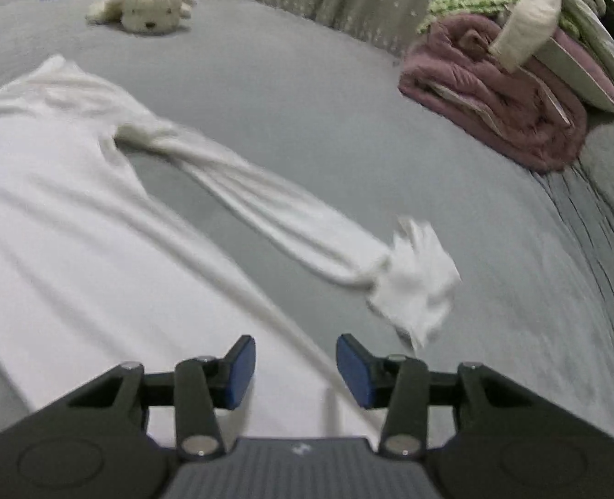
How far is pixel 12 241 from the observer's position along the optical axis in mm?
162

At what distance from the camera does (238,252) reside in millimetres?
240

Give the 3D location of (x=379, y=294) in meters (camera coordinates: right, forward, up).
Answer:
(0.056, 0.256, -0.035)

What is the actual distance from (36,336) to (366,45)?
1.410 meters

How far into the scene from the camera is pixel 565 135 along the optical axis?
0.686 metres

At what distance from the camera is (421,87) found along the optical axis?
77.2 centimetres

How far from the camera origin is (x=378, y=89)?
27.93 inches

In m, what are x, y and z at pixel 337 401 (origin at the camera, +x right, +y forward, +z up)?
(0.018, 0.184, -0.088)

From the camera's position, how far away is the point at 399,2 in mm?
1856

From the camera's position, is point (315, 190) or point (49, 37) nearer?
point (315, 190)

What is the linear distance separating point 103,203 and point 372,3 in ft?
8.152

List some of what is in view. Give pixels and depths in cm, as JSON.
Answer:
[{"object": "cuff", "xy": [418, 278], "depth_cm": 25.9}]

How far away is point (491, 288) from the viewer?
320 millimetres

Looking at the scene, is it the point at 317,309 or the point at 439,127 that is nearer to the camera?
the point at 317,309

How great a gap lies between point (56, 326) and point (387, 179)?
1.187ft

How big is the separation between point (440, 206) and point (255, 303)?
11.35 inches

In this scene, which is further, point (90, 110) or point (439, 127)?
point (439, 127)

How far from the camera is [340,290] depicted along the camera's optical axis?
25.1cm
